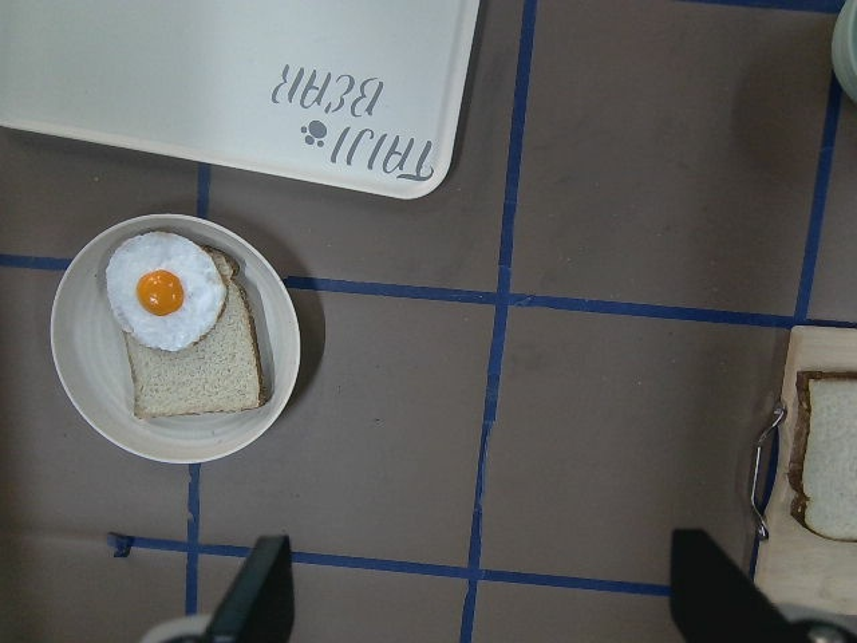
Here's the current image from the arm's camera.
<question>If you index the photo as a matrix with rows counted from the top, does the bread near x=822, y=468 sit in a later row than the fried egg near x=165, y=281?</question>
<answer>Yes.</answer>
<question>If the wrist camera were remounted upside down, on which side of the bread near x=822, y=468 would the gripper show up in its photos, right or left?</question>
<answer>Right.</answer>
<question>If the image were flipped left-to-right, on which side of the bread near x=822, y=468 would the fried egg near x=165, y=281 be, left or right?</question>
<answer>Right.</answer>
